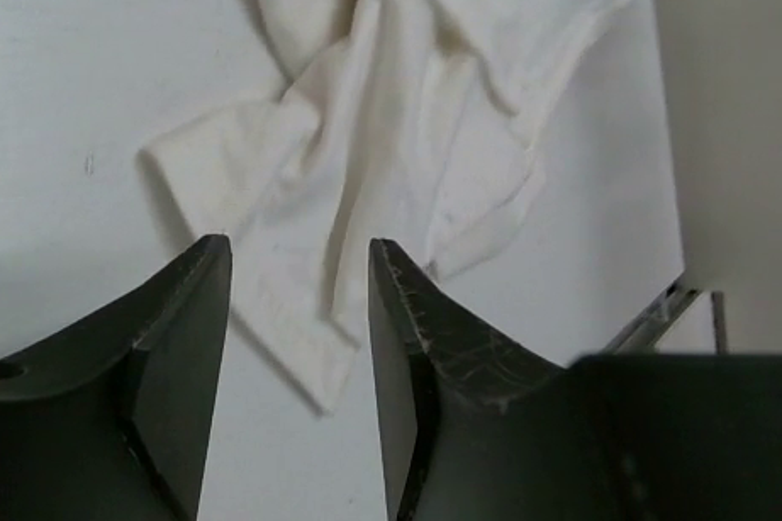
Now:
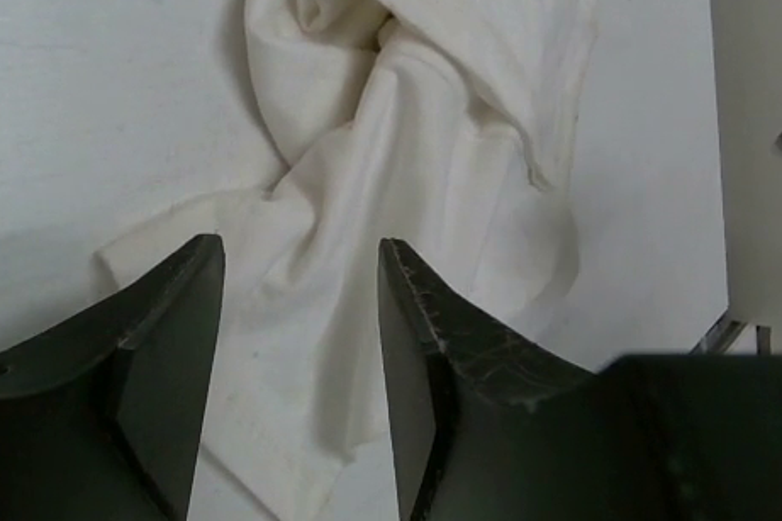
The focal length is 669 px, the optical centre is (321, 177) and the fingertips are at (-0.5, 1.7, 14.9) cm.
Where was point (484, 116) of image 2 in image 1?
[451, 43]
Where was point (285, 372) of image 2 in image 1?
[303, 263]
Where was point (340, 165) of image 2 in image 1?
[338, 78]
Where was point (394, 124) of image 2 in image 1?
[377, 45]
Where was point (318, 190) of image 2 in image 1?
[321, 98]
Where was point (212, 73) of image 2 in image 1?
out of view
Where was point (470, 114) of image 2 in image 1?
[440, 40]
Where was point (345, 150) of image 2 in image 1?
[343, 65]
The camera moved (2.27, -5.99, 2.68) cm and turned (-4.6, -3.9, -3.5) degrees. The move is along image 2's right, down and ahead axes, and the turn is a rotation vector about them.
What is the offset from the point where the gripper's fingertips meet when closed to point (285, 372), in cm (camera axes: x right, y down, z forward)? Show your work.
In image 1: (303, 263)
Lens distortion: small
Corrected for the turn = (303, 263) rotated by (4.6, 3.9, 3.5) degrees = (345, 209)
Disparity in y = 209 - 372 = -163 px
Pixels from centre = 209 - 177 = 32 px
Depth = (focal length * move down - pixels from centre * move ahead) / disparity = (669 * (-5.99) - 32 * 2.68) / (-163) = (-4007.31 - 85.76) / (-163) = -4093.07 / (-163) = 25.1 cm
Right of the camera = (x - centre x) * depth / focal length = (285 - 321) * 25.1 / 669 = -1.4 cm
Down from the camera = (y - centre y) * depth / focal length = (372 - 177) * 25.1 / 669 = 7.3 cm
From the fingertips = (right, down, depth) - fingertips = (-1.4, 7.3, 25.1) - (-0.5, 1.7, 14.9) = (-0.9, 5.6, 10.2) cm
Would closing now pinch that exact spot? no
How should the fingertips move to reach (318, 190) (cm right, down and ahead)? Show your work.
In image 1: (321, 98)
Lens distortion: small
Corrected for the turn = (321, 98) rotated by (4.6, 3.9, 3.5) degrees = (373, 44)
Disparity in y = 44 - 190 = -146 px
Pixels from centre = 44 - 177 = -133 px
Depth = (focal length * move down - pixels from centre * move ahead) / disparity = (669 * (-5.99) - (-133) * 2.68) / (-146) = (-4007.31 - (-356.44)) / (-146) = -3650.87 / (-146) = 25.0 cm
Right of the camera = (x - centre x) * depth / focal length = (318 - 321) * 25.0 / 669 = -0.1 cm
Down from the camera = (y - centre y) * depth / focal length = (190 - 177) * 25.0 / 669 = 0.5 cm
From the fingertips = (right, down, depth) - fingertips = (-0.1, 0.5, 25.0) - (-0.5, 1.7, 14.9) = (0.4, -1.2, 10.1) cm
Would closing now pinch that exact spot? no
